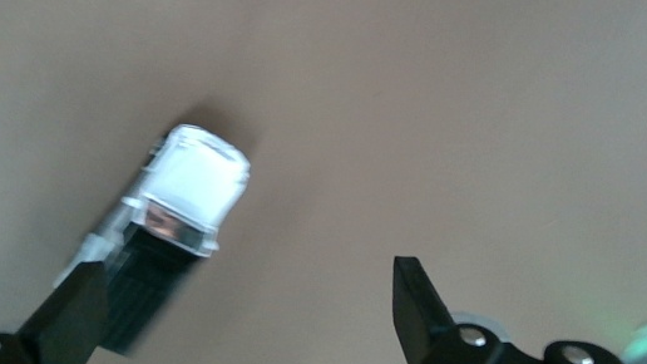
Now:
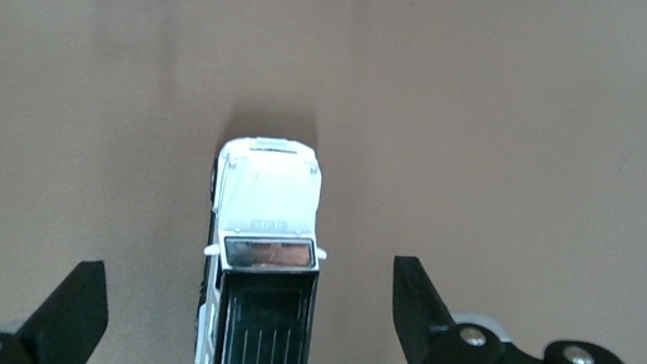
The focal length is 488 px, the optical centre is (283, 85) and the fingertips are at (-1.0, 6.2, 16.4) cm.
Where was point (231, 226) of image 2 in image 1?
[158, 192]
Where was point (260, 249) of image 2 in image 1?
[169, 220]
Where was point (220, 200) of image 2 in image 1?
[159, 167]
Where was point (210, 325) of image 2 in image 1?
[98, 256]
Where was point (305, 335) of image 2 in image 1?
[163, 299]
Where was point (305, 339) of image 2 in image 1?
[161, 302]
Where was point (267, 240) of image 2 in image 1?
[177, 216]
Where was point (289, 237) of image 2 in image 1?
[193, 221]
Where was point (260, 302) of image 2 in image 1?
[148, 260]
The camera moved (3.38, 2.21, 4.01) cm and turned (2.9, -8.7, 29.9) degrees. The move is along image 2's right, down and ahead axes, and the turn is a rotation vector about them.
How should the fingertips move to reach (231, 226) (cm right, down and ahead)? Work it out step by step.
Match in image 1: (158, 192)
Lens distortion: small
Without the rotation = (158, 192) rotated by (-2.9, 8.7, -29.9) degrees = (305, 244)
Parallax in x = 305 - 231 = 74 px
Pixels from centre = 305 - 283 = 22 px
Depth = (focal length × move right - pixels from centre × move ahead) / parallax = (488 × 3.38 - 22 × 4.01) / 74 = (1649.44 - 88.22) / 74 = 1561.22 / 74 = 21.1 cm
Right of the camera = (x - centre x) × depth / focal length = (231 - 283) × 21.1 / 488 = -2.2 cm
Down from the camera = (y - centre y) × depth / focal length = (226 - 85) × 21.1 / 488 = 6.1 cm
Offset = (right, down, depth) - fingertips = (-2.2, 6.1, 21.1) - (-1.0, 6.2, 16.4) = (-1.2, -0.1, 4.7) cm
Is that point where the fingertips would close? no
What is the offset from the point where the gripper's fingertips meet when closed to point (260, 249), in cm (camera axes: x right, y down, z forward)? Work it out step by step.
Match in image 1: (169, 220)
Lens distortion: small
Without the rotation = (169, 220) rotated by (-2.9, 8.7, -29.9) degrees = (329, 265)
Parallax in x = 329 - 260 = 69 px
Pixels from centre = 329 - 283 = 46 px
Depth = (focal length × move right - pixels from centre × move ahead) / parallax = (488 × 3.38 - 46 × 4.01) / 69 = (1649.44 - 184.46) / 69 = 1464.98 / 69 = 21.2 cm
Right of the camera = (x - centre x) × depth / focal length = (260 - 283) × 21.2 / 488 = -1.0 cm
Down from the camera = (y - centre y) × depth / focal length = (249 - 85) × 21.2 / 488 = 7.1 cm
Offset = (right, down, depth) - fingertips = (-1.0, 7.1, 21.2) - (-1.0, 6.2, 16.4) = (0.0, 0.9, 4.8) cm
Is that point where the fingertips would close? no
